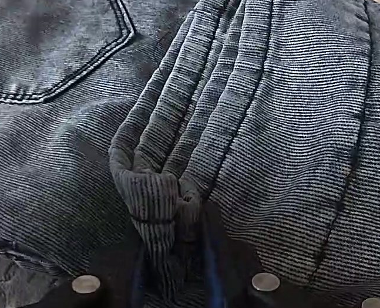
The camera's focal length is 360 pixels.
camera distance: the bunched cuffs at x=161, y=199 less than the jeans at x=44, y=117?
yes
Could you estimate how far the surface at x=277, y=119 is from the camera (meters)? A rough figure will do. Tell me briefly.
The surface at x=277, y=119 lies at roughly 0.15 meters from the camera.
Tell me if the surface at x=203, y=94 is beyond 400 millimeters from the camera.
no
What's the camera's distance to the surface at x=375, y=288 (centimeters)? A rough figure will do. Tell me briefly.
From where the picture was taken, the surface at x=375, y=288 is about 11 centimeters away.
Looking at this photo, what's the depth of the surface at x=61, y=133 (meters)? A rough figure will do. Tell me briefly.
In this image, the depth of the surface at x=61, y=133 is roughly 0.15 meters.
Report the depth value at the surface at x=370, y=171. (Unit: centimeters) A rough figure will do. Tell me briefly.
The camera is separated from the surface at x=370, y=171 by 13 centimeters.
